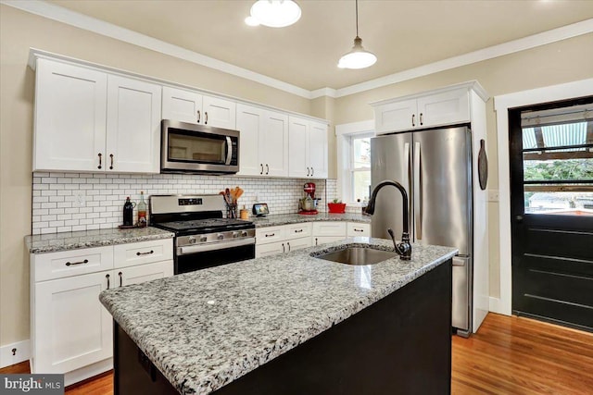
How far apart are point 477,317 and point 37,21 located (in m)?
4.44

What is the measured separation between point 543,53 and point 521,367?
109 inches

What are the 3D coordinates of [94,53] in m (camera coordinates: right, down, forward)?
(-1.75, -1.26, 2.74)

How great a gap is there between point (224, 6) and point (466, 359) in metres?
3.31

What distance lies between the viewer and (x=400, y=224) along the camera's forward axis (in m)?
3.01

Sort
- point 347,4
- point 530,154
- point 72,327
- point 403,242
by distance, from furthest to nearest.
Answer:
1. point 530,154
2. point 347,4
3. point 72,327
4. point 403,242

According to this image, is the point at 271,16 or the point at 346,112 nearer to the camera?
the point at 271,16

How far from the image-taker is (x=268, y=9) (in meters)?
1.65

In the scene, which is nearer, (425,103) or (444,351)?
(444,351)

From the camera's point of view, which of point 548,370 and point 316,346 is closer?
point 316,346

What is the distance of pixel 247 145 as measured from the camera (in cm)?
346

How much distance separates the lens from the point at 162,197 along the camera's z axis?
3059 mm

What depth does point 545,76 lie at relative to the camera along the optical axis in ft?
9.69

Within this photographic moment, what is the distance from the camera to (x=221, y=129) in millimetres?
3105

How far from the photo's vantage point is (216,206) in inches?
137

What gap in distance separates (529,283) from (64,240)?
13.2ft

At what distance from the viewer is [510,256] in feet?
10.3

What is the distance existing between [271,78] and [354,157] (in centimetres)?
160

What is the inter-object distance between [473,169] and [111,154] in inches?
120

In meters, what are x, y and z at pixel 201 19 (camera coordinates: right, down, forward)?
(-0.82, -1.53, 2.71)

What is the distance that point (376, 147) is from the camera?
321 centimetres

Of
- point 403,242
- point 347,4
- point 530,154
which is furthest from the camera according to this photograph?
point 530,154

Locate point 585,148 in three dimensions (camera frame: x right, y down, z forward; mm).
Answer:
(2601, -443, 2834)
